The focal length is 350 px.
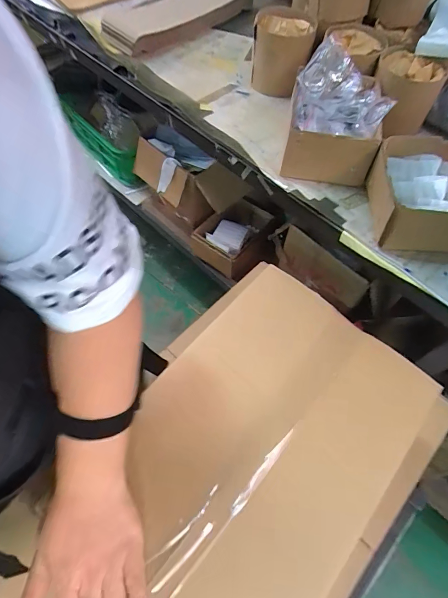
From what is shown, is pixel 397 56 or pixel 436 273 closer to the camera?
pixel 436 273

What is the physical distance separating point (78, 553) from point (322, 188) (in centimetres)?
58.8

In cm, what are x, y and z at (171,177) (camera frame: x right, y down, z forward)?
(-13.9, -32.5, 94.6)

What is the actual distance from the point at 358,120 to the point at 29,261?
22.55 inches

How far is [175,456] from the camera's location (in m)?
0.40

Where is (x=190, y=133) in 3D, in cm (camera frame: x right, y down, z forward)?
(-6.6, -32.9, 70.5)

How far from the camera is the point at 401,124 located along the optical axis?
0.59m

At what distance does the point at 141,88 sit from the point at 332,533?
0.82m

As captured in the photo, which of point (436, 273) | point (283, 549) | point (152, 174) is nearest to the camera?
point (283, 549)

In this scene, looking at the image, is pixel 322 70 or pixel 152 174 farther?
pixel 152 174

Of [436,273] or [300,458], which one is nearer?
[300,458]

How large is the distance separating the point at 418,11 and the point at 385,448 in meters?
0.81

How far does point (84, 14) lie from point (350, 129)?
68.5 cm

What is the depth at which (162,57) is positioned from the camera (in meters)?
0.79

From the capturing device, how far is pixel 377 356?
1.406 ft

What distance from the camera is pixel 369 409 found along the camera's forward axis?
0.40m

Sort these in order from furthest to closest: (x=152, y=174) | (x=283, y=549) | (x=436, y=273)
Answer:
1. (x=152, y=174)
2. (x=436, y=273)
3. (x=283, y=549)

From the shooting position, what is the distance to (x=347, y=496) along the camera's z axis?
0.38 metres

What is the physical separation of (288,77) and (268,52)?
2.36 inches

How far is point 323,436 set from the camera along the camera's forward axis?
403 millimetres

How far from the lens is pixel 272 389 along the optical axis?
428 mm

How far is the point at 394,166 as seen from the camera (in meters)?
0.55

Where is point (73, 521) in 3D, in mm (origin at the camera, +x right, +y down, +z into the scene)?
(-134, 198, 315)
